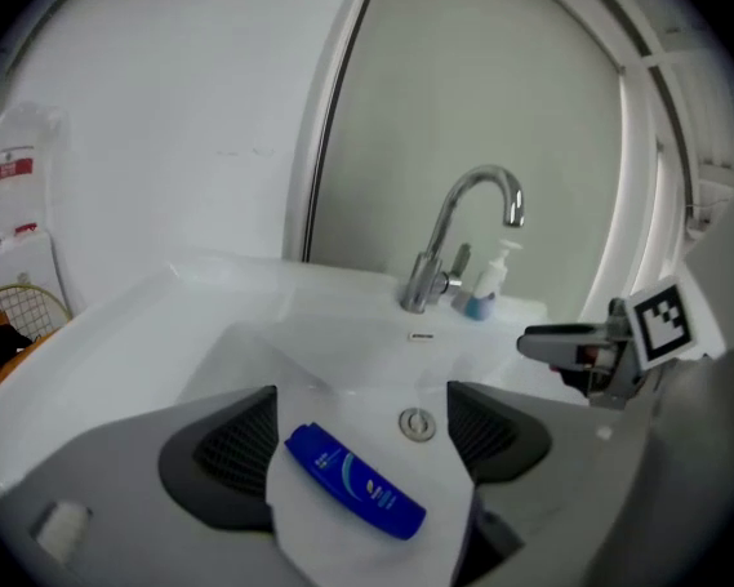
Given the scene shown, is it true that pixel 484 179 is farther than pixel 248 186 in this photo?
No

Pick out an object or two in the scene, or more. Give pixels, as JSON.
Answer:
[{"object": "blue bottle", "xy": [354, 480]}]

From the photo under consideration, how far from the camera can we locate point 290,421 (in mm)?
236

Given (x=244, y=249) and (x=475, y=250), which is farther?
(x=475, y=250)

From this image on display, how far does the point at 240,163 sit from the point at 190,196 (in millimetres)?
123

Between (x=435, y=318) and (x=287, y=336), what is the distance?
0.257 m

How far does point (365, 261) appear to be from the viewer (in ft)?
1.697

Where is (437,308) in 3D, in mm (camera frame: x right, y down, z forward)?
(144, 31, 382)

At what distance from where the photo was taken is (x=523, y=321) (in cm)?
45.9

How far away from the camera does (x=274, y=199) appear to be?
0.967ft

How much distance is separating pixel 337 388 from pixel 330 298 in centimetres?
15.5

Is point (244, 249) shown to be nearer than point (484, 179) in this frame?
No

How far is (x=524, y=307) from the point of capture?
476 millimetres

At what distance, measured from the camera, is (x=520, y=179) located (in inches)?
18.61

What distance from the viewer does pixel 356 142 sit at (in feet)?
1.294

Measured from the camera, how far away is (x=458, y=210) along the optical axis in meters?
0.493

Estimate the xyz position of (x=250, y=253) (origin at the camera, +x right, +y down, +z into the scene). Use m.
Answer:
(-0.217, -0.076, 0.325)

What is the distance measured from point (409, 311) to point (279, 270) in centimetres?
24.7
